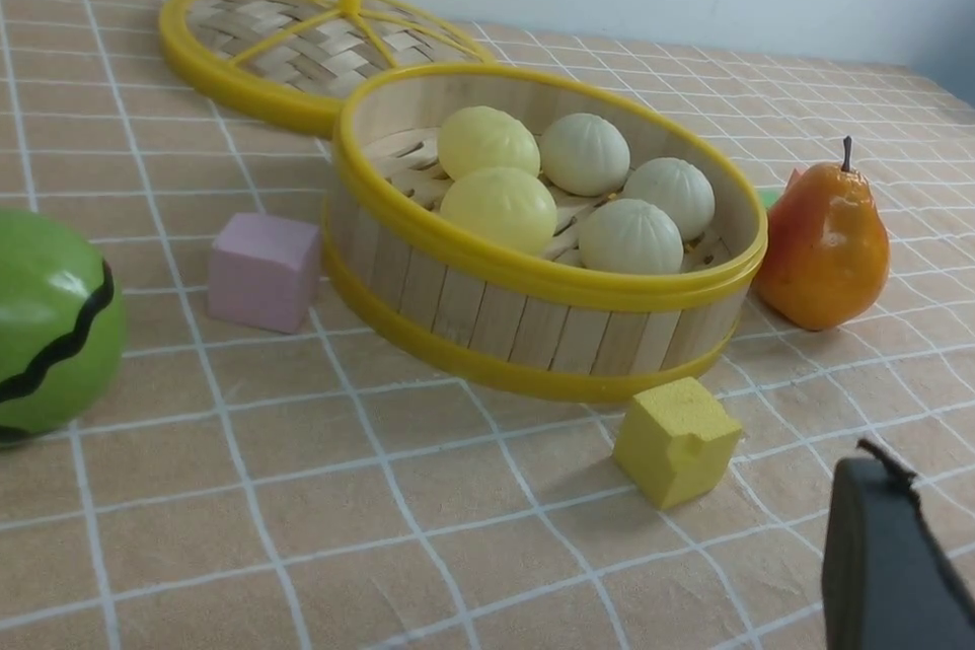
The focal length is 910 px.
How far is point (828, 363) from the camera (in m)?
0.499
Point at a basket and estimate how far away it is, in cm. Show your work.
Pixel: (541, 327)
Endpoints: (337, 168), (742, 303)
Span in the image = √((742 − 337)² + (303 − 168)²) = 427 px
True span ≈ 19.5 cm
Distance = focal length × true span ÷ span in the image = 910 × 19.5 ÷ 427 = 41.6 cm
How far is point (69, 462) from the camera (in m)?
0.302
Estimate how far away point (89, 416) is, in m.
0.321
